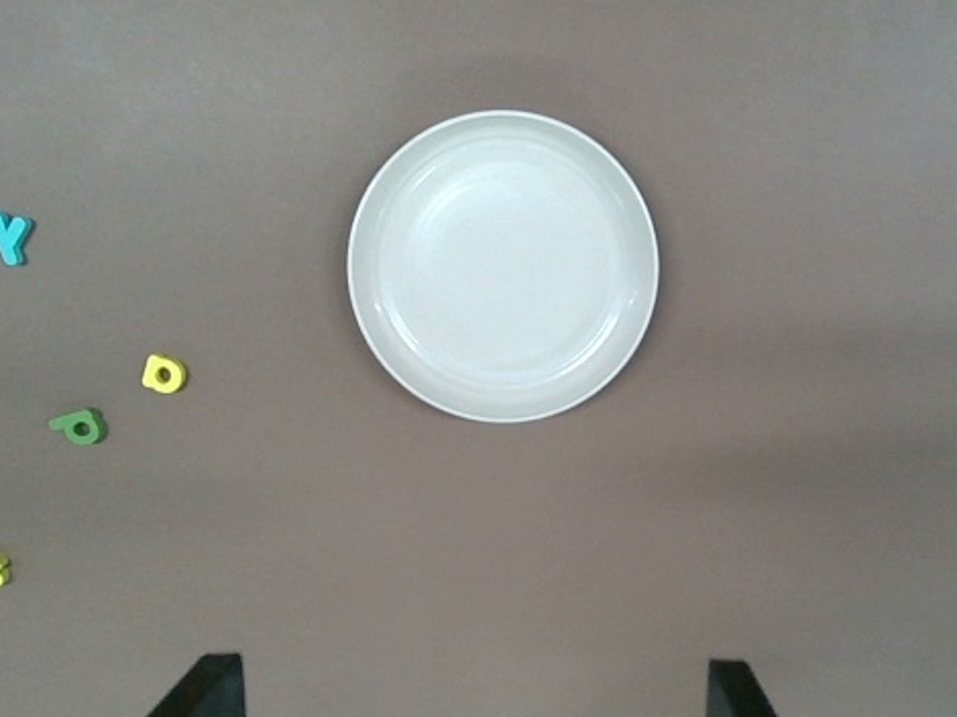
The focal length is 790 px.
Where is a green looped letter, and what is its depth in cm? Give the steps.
Position in the image: (78, 426)
Edges: (49, 426), (106, 426)
Apparent span = 106 − 49 = 57 px
Actual span ≈ 4.0 cm
Depth = focal length × actual span ÷ apparent span = 790 × 4.0 ÷ 57 = 55.4 cm
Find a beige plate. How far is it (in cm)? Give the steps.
Position in the image: (501, 267)
Edges: (347, 266), (658, 266)
Apparent span = 658 − 347 = 311 px
Actual span ≈ 19.9 cm
Depth = focal length × actual span ÷ apparent span = 790 × 19.9 ÷ 311 = 50.5 cm
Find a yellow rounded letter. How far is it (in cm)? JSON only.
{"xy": [161, 375], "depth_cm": 54.2}
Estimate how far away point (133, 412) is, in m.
0.55
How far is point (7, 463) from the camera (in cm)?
55.9
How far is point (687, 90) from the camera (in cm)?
49.8
